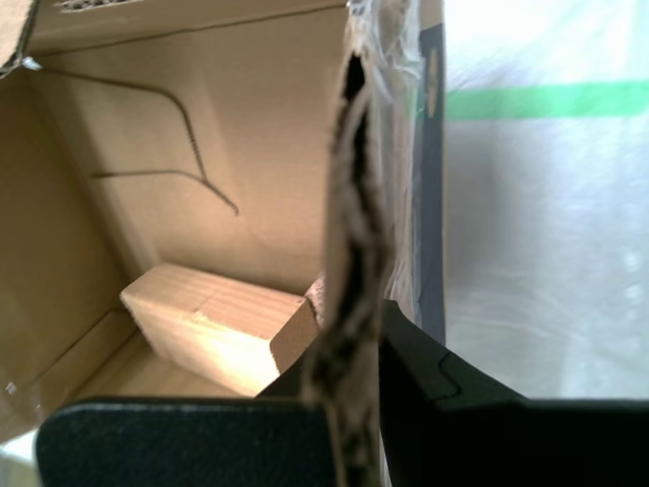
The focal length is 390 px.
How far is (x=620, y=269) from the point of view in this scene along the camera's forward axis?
0.201 metres

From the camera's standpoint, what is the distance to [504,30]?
198mm

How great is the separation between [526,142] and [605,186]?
44mm

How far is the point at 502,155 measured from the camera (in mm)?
210

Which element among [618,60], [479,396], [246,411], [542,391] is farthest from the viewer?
[542,391]

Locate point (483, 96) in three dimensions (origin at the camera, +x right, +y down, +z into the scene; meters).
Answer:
(0.081, -0.079, 0.207)

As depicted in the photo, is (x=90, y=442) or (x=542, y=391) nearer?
(x=90, y=442)

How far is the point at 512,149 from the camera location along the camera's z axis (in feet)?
0.681

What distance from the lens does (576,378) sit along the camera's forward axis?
0.220 metres

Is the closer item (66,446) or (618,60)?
(66,446)

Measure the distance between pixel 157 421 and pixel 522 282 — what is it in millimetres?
222

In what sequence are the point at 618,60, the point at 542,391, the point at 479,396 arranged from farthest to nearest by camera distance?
the point at 542,391 > the point at 618,60 > the point at 479,396

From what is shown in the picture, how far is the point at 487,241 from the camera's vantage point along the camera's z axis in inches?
8.76

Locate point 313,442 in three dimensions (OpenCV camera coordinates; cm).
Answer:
(-0.2, 1.8, 3.6)

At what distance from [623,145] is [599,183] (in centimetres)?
2.0

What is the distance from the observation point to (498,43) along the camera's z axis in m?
0.201

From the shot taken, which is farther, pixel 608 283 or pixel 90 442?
pixel 608 283

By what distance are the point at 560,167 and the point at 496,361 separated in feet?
0.381

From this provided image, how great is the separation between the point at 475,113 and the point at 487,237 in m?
0.069

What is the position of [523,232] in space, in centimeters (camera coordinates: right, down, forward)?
(10.6, -0.7, 21.5)

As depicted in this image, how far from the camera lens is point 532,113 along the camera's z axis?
0.658 ft

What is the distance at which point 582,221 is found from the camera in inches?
8.00

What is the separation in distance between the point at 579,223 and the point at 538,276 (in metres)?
0.035
